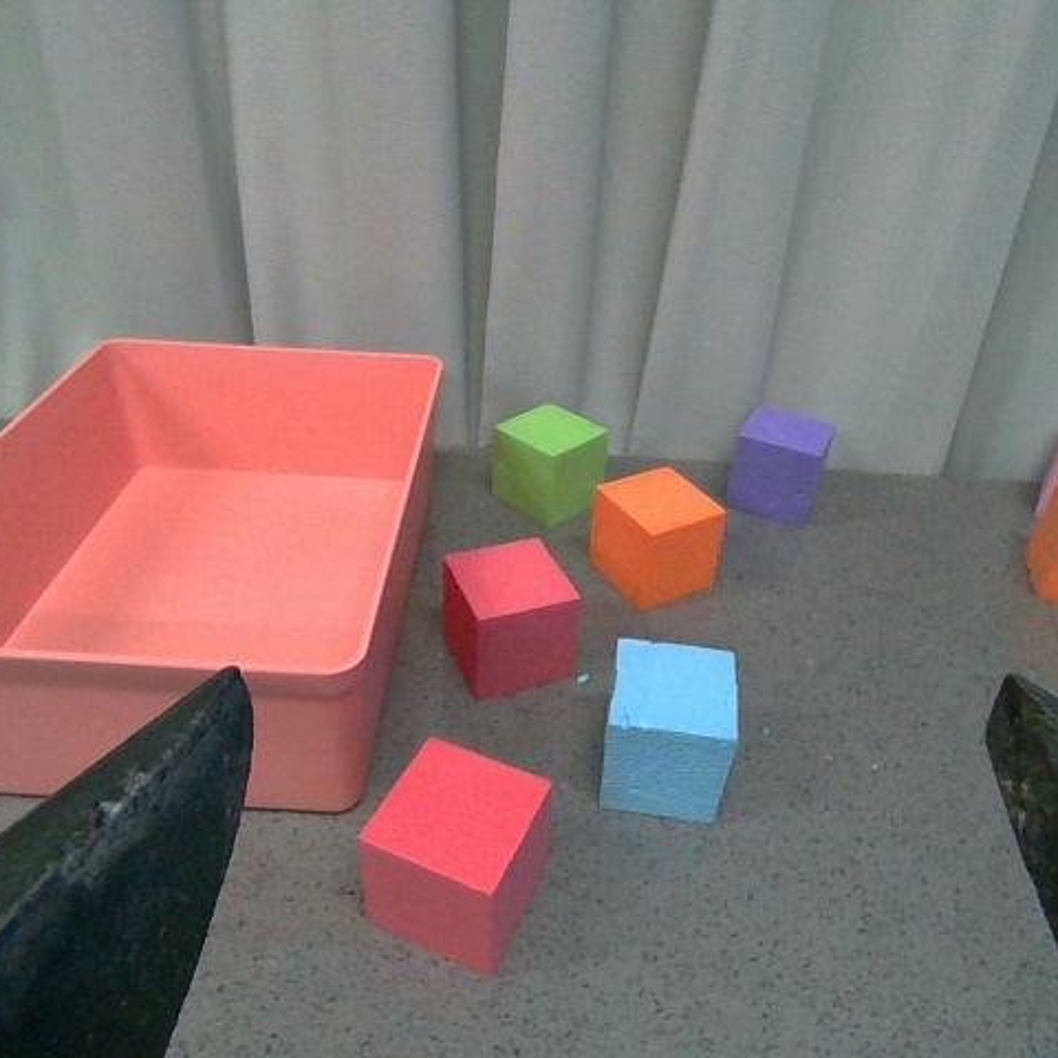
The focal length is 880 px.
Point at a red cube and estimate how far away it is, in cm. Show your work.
Position in the image: (452, 849)
Edges: (414, 942), (490, 759)
Size in pixels = sqrt((490 - 414)^2 + (942 - 759)^2) = 198 px
Physical size ≈ 8.1 cm
Depth = focal length * physical size / size in pixels = 880 * 8.1 / 198 = 36.0 cm
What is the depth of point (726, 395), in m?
0.718
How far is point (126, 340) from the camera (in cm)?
63.3
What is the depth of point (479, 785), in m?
0.370
